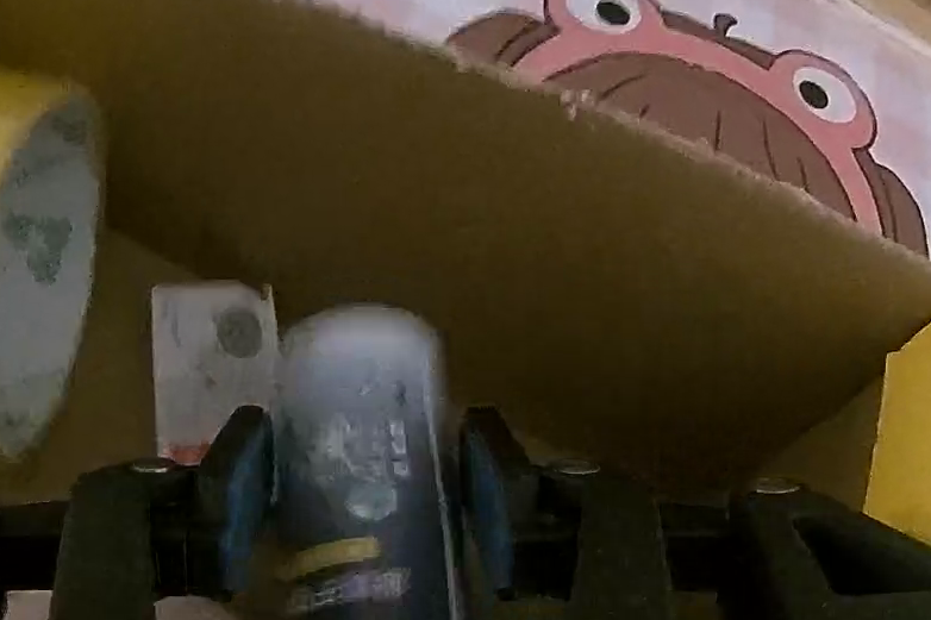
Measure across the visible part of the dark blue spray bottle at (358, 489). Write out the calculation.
Real size ≈ 2.4 cm
Opposite edges: (276, 495), (444, 483)
Size in pixels = √((444 − 276)² + (495 − 483)²) = 168 px
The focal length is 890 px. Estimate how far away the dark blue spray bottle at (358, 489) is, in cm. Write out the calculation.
Depth = focal length × real size ÷ size in pixels = 890 × 2.4 ÷ 168 = 12.7 cm
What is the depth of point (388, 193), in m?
0.168
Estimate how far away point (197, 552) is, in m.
0.094
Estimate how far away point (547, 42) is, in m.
0.309
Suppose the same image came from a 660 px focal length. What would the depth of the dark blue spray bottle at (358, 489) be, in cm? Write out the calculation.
Depth = focal length × real size ÷ size in pixels = 660 × 2.4 ÷ 168 = 9.4 cm
